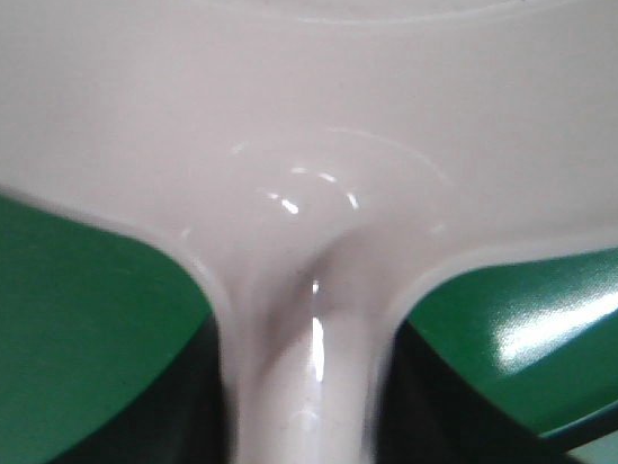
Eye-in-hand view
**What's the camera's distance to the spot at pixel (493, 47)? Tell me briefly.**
I'd say 11.7 centimetres.

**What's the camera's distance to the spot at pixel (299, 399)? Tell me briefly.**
I'd say 12.1 centimetres.

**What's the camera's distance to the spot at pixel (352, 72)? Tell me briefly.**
I'd say 12.0 centimetres.

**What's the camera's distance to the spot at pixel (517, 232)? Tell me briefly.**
I'd say 13.1 centimetres.

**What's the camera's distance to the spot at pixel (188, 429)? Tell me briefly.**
I'd say 8.5 centimetres.

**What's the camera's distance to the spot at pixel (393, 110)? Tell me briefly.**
I'd say 12.1 centimetres.

